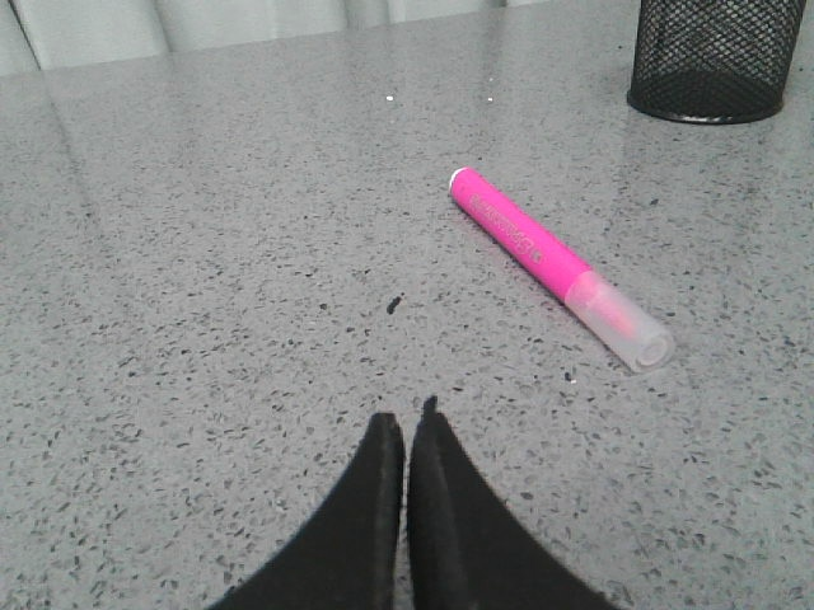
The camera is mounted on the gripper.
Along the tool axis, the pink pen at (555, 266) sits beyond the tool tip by 10.9 cm.
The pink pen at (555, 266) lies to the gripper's right.
